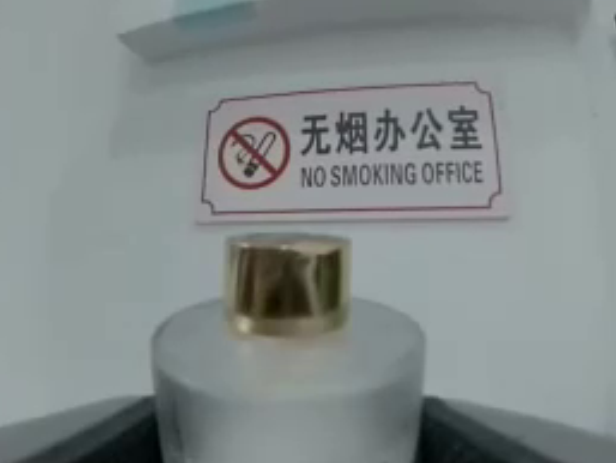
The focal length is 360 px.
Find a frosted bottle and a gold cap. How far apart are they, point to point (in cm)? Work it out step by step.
Frosted bottle: at (288, 425), depth ≈ 5.5 cm
Gold cap: at (288, 286), depth ≈ 7.0 cm
Difference in the image plane ≈ 2.1 cm
Depth difference = 7.0 − 5.5 = 1.5 cm
Distance = √(difference in the image plane² + depth difference²) = √(2.1² + 1.5²) = 2.6 cm
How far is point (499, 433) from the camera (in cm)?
6.2
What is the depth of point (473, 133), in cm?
26.2
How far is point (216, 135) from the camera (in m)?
0.316
